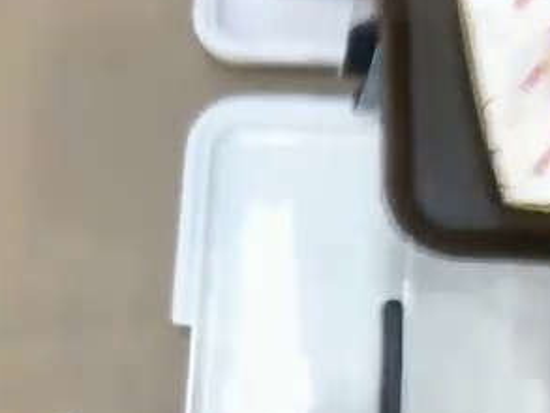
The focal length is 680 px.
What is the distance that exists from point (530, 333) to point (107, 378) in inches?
12.67

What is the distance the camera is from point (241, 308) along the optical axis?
0.502m

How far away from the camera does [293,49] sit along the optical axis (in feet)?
1.773

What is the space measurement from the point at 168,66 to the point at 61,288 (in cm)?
20.7

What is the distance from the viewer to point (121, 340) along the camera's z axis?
0.506 metres

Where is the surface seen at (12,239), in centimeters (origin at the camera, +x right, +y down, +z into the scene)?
(-21.7, 2.5, 53.5)

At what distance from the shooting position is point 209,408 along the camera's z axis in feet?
1.574

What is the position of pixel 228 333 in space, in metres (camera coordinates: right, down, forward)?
(-0.034, 0.093, 0.497)

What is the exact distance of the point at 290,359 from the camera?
0.489 metres

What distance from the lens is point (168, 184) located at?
21.26 inches

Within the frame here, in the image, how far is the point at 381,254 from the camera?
0.509 metres

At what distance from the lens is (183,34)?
579 millimetres

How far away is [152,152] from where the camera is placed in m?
0.549

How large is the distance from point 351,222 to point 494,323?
0.133 metres

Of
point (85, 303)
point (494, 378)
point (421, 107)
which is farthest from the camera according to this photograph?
point (85, 303)

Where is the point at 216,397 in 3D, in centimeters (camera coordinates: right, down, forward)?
(-4.2, 13.9, 48.2)

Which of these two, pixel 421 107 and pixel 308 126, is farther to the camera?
pixel 308 126

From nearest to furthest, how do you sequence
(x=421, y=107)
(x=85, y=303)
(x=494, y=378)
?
1. (x=421, y=107)
2. (x=494, y=378)
3. (x=85, y=303)

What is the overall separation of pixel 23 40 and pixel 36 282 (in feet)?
0.754

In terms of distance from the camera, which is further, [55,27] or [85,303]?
[55,27]

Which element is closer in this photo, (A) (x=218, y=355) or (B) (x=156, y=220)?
(A) (x=218, y=355)

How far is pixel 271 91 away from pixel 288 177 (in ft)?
0.262

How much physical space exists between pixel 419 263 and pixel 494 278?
59 millimetres
